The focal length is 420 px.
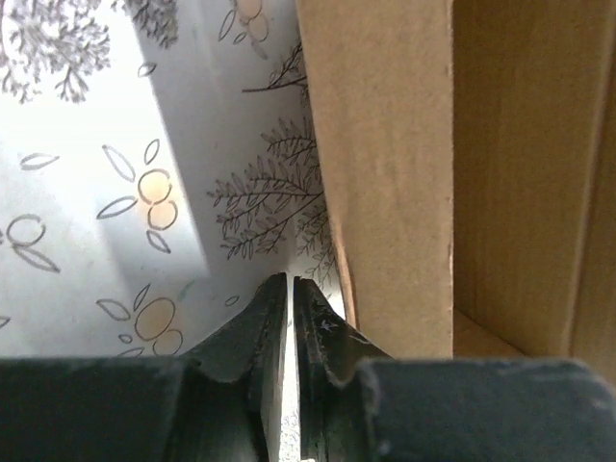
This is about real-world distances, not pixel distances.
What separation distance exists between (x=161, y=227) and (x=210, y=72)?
45 millimetres

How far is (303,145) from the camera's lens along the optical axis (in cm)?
15.1

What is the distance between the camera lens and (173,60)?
104 millimetres

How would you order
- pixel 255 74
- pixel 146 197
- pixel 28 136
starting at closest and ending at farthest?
1. pixel 28 136
2. pixel 146 197
3. pixel 255 74

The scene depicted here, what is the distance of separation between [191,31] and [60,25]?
33 mm

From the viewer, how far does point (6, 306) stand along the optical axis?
0.275 feet

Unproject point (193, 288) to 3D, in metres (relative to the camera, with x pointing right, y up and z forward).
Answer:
(-0.034, -0.017, 0.123)

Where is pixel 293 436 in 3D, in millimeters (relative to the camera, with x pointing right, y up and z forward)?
(-7, -91, 181)

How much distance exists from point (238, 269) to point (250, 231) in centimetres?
1.3

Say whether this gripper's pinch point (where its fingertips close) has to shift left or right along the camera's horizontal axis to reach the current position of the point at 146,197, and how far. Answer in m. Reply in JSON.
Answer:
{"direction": "left", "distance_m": 0.035}

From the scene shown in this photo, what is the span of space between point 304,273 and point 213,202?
0.057m

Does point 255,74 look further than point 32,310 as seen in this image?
Yes

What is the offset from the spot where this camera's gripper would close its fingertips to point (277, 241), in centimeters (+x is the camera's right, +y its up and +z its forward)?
(-0.5, 1.7, 0.1)

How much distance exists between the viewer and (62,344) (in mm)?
95

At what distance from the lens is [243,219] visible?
0.134 meters

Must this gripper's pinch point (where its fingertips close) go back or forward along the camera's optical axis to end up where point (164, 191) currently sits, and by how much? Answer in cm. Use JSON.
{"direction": "back", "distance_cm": 4.0}

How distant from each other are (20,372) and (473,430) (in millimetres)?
35

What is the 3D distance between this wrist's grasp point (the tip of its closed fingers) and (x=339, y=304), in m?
0.050

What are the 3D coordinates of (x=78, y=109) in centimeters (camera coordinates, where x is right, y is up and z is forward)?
(-5.0, 2.7, 8.8)

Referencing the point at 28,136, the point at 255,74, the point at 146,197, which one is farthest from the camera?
the point at 255,74

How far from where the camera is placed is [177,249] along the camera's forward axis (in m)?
0.116

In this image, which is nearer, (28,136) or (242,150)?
(28,136)

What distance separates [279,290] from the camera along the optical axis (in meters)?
0.134

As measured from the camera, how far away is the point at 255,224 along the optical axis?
0.456 ft

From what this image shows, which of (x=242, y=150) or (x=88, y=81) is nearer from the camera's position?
(x=88, y=81)

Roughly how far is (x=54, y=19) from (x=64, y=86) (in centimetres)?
1.3

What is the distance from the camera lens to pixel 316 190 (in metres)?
0.162
